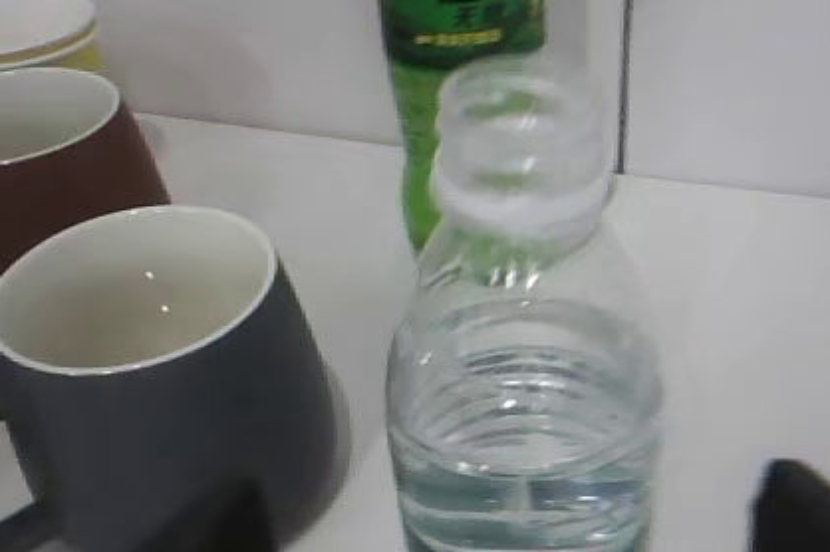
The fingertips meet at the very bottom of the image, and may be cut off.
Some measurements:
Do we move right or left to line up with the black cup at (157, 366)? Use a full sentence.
The black cup at (157, 366) lies to the gripper's left.
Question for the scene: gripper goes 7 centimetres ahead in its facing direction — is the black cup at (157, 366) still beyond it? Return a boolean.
true
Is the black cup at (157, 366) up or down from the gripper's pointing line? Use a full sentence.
To aim directly at the black cup at (157, 366), the end effector must shift, in its own frame, down.
